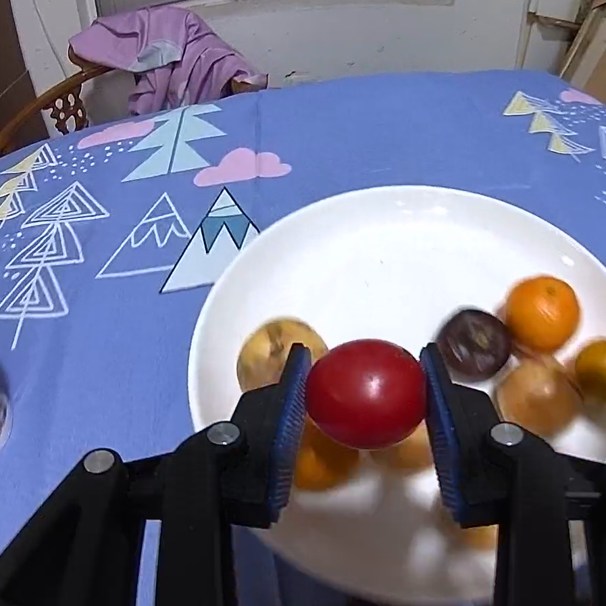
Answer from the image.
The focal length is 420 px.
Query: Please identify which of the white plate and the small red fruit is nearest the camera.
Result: The closer one is the small red fruit.
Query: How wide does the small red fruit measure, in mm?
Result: About 30 millimeters across.
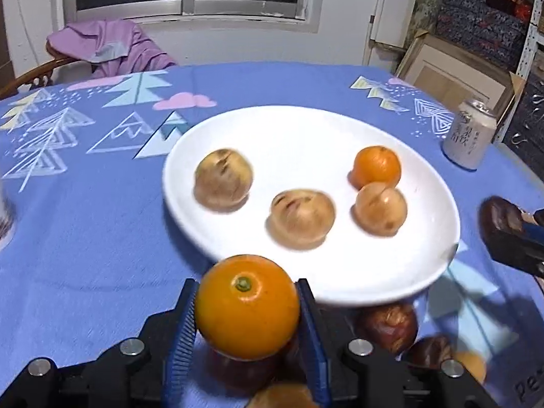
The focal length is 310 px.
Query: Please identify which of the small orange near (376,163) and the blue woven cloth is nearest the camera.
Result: The closer one is the blue woven cloth.
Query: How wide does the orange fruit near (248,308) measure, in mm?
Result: About 35 millimeters across.
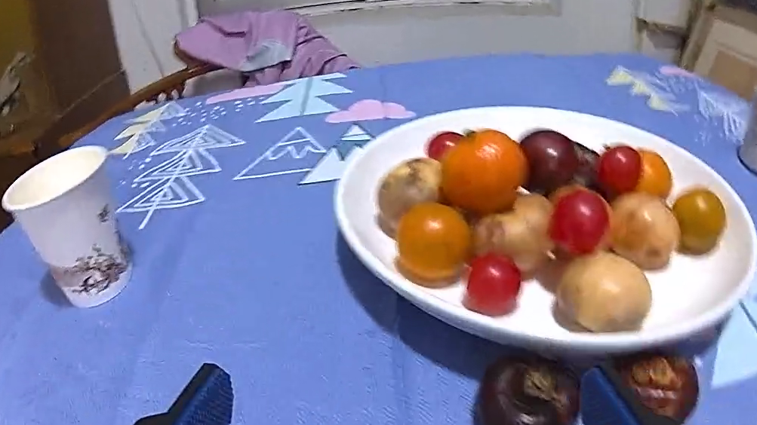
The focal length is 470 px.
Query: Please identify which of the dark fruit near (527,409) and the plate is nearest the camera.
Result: The closer one is the dark fruit.
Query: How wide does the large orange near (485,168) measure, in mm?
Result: About 44 millimeters across.
